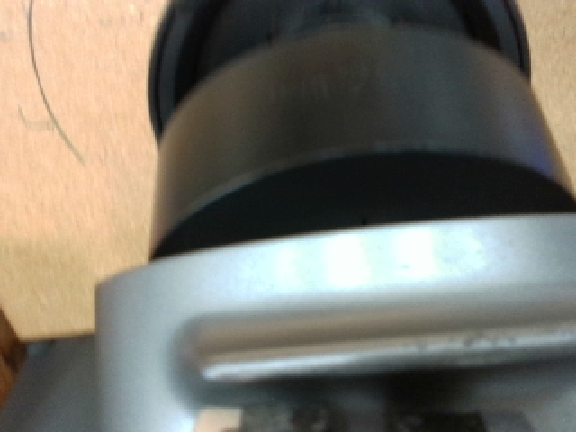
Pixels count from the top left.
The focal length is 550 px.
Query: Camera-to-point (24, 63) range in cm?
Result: 44.1
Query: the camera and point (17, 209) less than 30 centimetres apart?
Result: No.
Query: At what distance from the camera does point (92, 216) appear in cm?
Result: 52.1
